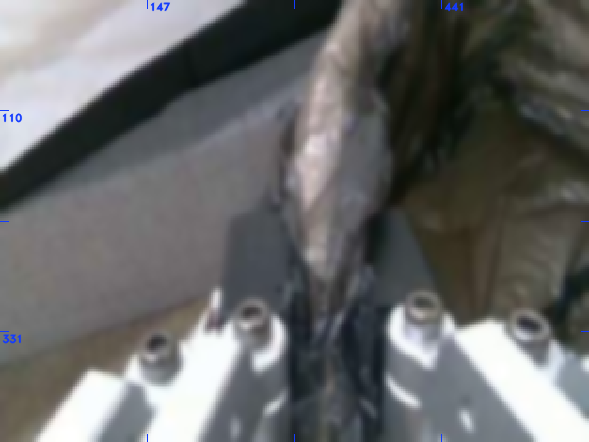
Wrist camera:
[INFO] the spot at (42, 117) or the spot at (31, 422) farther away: spot at (31, 422)
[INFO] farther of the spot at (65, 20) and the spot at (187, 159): spot at (187, 159)
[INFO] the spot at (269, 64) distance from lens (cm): 44
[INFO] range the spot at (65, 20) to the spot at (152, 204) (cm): 19
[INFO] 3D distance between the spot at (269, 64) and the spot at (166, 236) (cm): 16
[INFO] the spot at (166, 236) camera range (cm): 47
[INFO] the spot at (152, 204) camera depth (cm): 44
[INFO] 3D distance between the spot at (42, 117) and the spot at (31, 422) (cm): 33
